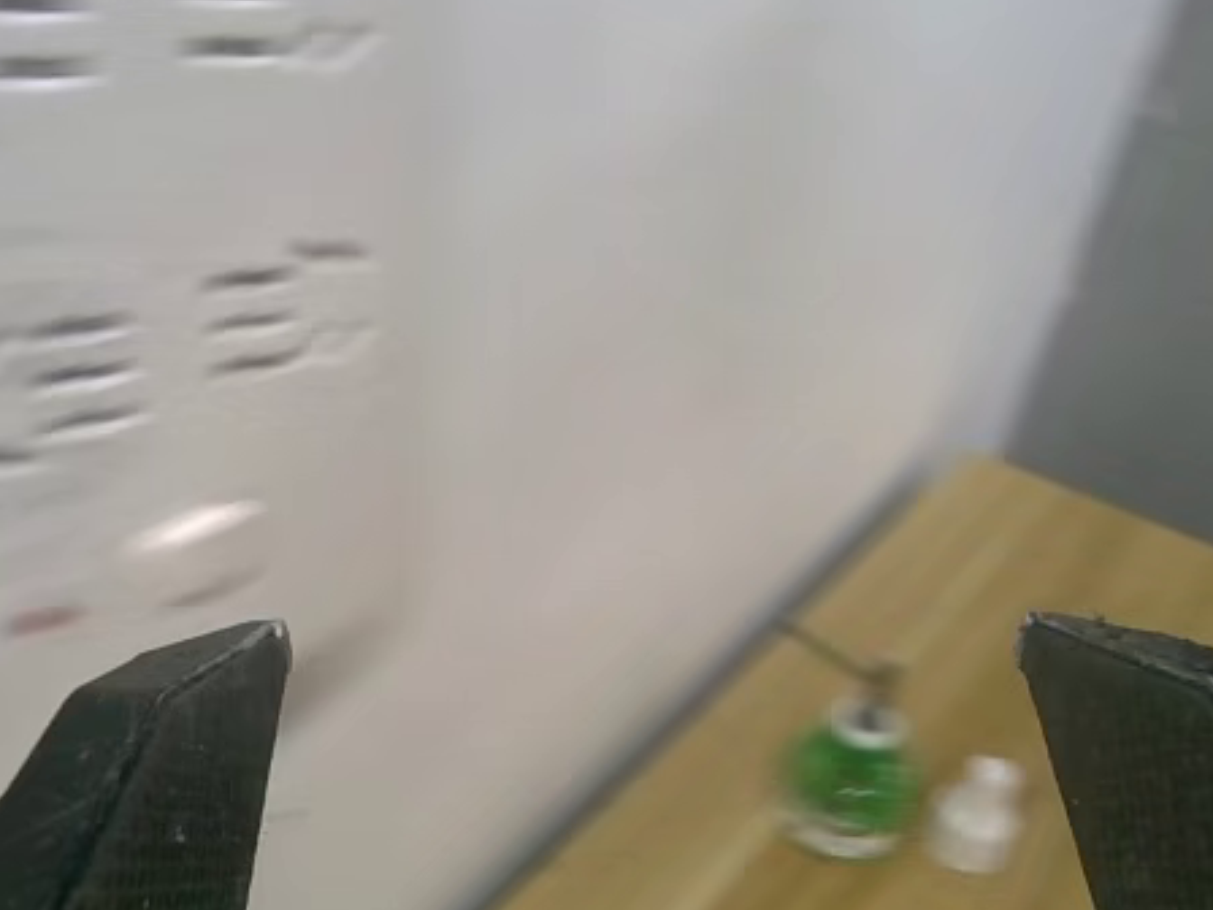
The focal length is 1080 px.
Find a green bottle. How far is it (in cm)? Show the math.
Pixel: (851, 781)
Edges: (851, 697), (851, 857)
Span in the image = 857 - 697 = 160 px
Actual span ≈ 5.7 cm
Distance = focal length · actual span / span in the image = 1080 · 5.7 / 160 = 38.5 cm
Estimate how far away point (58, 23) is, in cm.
11.3
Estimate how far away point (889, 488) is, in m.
0.58
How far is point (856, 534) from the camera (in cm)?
55.8
